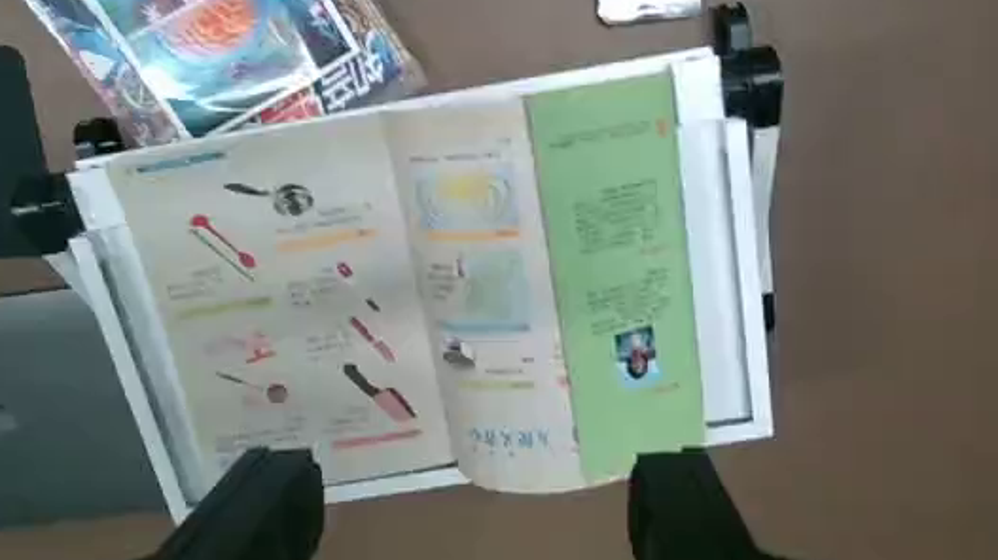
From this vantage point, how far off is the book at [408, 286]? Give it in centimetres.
45.6 centimeters.
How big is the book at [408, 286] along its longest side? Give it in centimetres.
33.2 centimeters.
